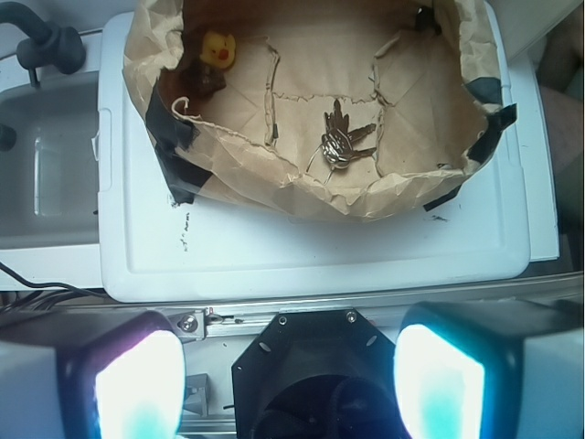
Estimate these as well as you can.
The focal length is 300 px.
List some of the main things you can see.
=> Paper bag, yellow duck, shiny metal bunch, black tape, sink, faucet
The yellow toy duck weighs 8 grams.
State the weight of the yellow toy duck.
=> 8 grams
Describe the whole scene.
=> An open, crumpled brown paper bag patched with black tape sits on a white plastic surface, holding a yellow toy duck and a shiny metal bunch that looks like keys. A grey sink with a dark faucet is on the left. Parts of the gripper, with two brightly glowing areas, show along the bottom.
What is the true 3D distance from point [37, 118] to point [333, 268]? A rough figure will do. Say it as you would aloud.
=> Fourteen inches
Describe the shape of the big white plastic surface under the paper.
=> It is a wide rectangle with rounded corners.
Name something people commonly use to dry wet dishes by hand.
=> A dish towel
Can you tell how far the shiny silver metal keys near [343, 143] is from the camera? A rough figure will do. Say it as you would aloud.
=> Eleven inches
